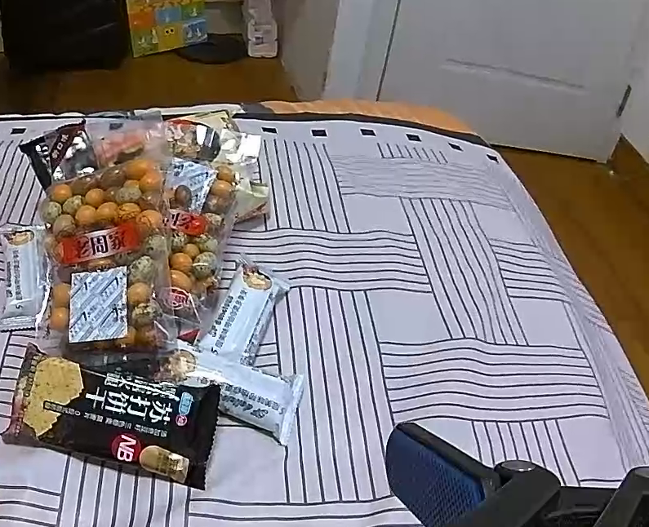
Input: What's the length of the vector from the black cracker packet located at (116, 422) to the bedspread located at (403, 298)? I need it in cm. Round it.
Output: approx 25 cm
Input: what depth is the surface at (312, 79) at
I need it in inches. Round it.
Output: Around 62 in.
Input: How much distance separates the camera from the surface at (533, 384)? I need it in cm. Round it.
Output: The depth is 44 cm.
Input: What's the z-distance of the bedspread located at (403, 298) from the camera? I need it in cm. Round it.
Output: Close to 48 cm.
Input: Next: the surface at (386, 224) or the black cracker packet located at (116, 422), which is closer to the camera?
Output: The black cracker packet located at (116, 422) is the nearer one.
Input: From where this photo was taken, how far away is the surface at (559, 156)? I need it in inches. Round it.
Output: It's 70 in away.
